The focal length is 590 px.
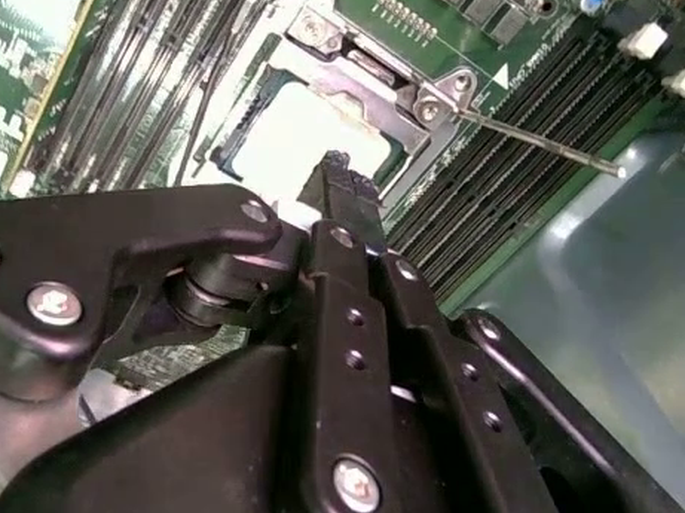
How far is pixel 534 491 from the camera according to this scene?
7.7 cm

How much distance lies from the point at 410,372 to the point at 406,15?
124 mm

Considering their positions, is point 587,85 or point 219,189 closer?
point 219,189

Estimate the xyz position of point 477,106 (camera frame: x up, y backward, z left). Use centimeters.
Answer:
(5.0, -20.0, -4.5)

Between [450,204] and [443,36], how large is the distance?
2.38 inches

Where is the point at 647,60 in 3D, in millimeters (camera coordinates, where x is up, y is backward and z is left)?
(58, -179, -90)

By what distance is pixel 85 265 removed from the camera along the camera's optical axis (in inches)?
3.00

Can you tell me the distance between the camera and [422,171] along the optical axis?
8.28 inches

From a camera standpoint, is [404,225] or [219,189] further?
[404,225]

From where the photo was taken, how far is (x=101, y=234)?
0.273ft

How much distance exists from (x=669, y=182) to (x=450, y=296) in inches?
3.41

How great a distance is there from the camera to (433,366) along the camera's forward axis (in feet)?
0.31

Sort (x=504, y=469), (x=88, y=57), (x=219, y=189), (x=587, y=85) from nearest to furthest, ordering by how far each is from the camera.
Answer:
1. (x=504, y=469)
2. (x=219, y=189)
3. (x=88, y=57)
4. (x=587, y=85)

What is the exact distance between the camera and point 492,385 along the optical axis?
0.10 metres

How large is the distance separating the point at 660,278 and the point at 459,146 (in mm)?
74

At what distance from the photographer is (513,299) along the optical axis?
0.23m

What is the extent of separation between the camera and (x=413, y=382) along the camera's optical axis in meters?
0.10

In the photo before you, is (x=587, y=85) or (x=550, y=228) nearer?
(x=587, y=85)

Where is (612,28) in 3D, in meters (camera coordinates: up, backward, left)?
(0.064, -0.170, -0.076)

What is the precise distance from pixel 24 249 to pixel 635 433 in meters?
0.16

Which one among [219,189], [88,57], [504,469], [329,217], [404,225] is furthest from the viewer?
[404,225]

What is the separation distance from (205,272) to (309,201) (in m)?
0.06

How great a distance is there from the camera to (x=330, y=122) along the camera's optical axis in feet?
0.63
